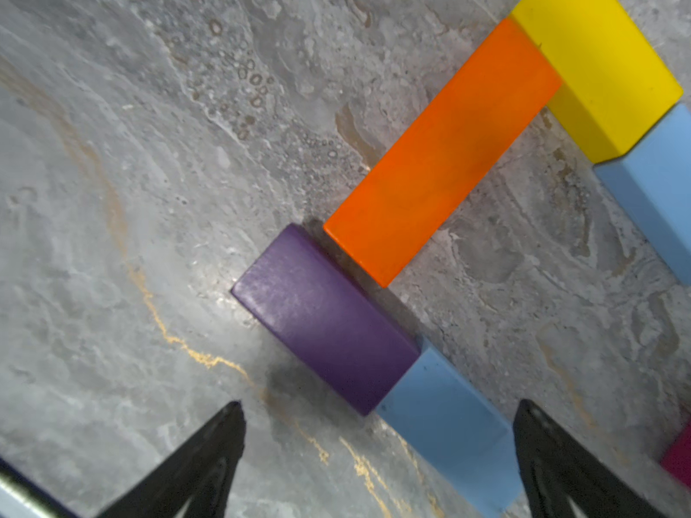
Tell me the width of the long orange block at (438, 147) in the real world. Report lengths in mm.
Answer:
I'd estimate 29 mm.
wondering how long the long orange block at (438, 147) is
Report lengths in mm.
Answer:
Probably 91 mm.
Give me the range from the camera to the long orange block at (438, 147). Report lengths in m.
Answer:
About 0.097 m.
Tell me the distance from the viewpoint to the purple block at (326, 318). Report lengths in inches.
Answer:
The depth is 3.8 in.
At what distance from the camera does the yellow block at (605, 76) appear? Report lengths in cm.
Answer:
Roughly 9.9 cm.
